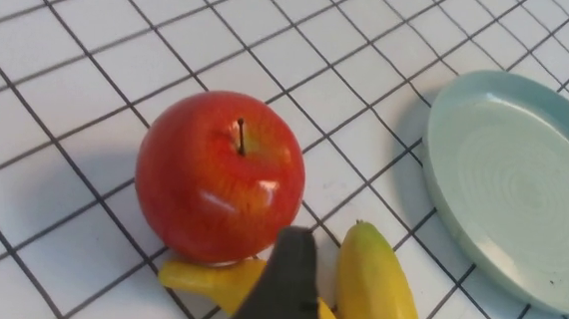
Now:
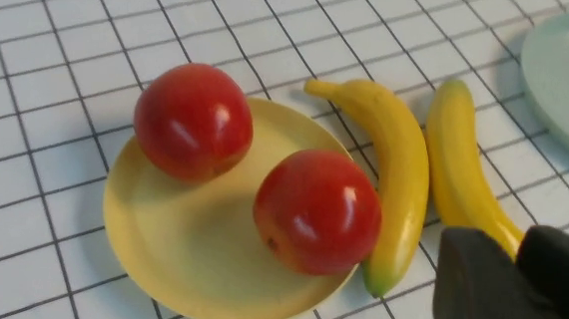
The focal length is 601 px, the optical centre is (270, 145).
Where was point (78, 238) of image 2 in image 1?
out of view
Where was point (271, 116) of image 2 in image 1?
out of view
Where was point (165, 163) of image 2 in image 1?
out of view
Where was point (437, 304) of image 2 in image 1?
on the gripper
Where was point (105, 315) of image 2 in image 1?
out of view
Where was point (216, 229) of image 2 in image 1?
out of view
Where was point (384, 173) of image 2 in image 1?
out of view
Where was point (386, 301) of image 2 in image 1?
out of view
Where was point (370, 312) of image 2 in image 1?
out of view
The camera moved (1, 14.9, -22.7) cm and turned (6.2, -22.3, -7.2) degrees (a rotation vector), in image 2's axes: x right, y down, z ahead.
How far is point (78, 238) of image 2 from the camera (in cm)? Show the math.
In image 1: out of view, so can't triangulate
Estimated depth ≈ 42.5 cm
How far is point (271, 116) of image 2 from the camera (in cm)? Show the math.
In image 1: out of view, so can't triangulate
Estimated depth ≈ 48.3 cm
